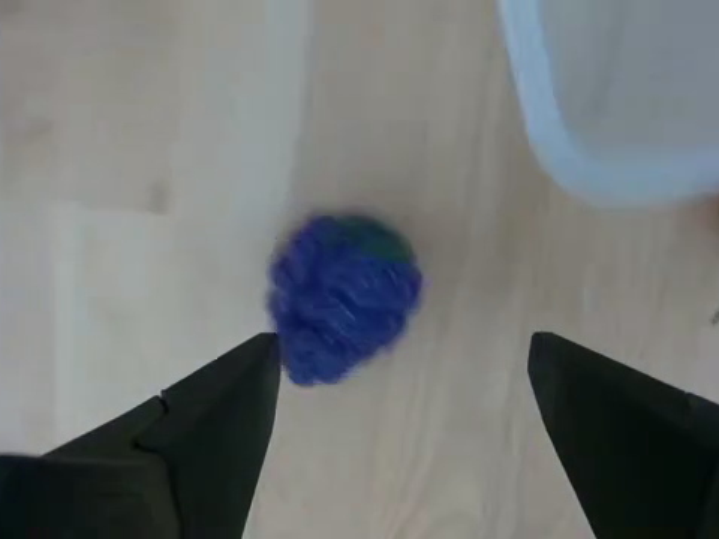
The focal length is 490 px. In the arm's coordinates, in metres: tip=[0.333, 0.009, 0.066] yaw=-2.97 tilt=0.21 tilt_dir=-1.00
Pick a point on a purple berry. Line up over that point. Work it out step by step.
Purple berry: pixel (337, 300)
Going straight down, the gripper lands at: (409, 307)
Error right in the image ≈ -0.023 m
Error up in the image ≈ 0.004 m
Image right, in the arm's axes = (cos(yaw), sin(yaw)) = (cos(-2.97), sin(-2.97)) = (-0.985, -0.171)
Image up, in the arm's axes = (-sin(yaw), cos(yaw)) = (0.171, -0.985)
Move = error right × image right + error up × image up = -0.023 × (-0.985, -0.171) + 0.004 × (0.171, -0.985) = (0.023, 0.000) m
New position = tip + move = (0.333, 0.009) + (0.023, 0.000) = (0.356, 0.009) m
Distance to move = √(0.023² + 0.000²) = 0.023 m
Lined up already (within 0.02 m)? 0.023 ≥ 0.02, so no
